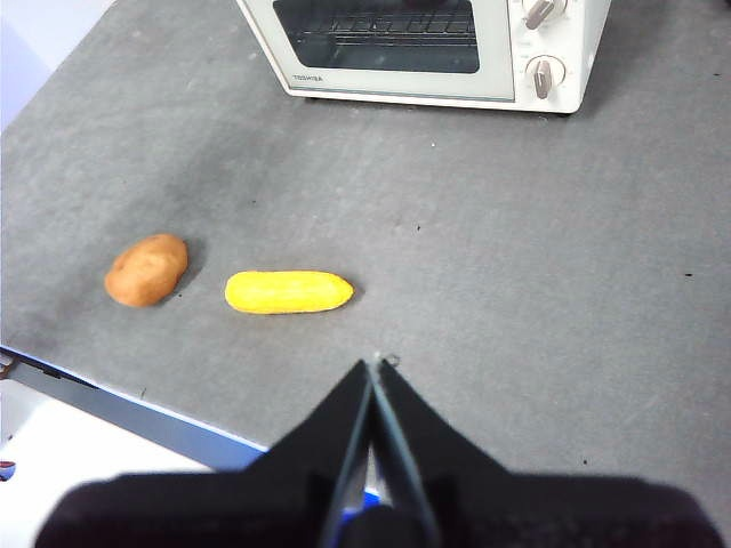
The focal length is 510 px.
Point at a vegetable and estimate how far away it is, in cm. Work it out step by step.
Position in the image: (146, 270)
Endpoints: (131, 245), (165, 297)
Size in the image = sqrt((165 - 131)^2 + (297 - 245)^2) = 62 px
Actual size: about 6.7 cm
Distance from the camera = focal length * actual size / size in the image = 510 * 6.7 / 62 = 55.1 cm
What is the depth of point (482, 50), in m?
0.505
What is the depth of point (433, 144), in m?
0.595
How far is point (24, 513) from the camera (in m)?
0.500
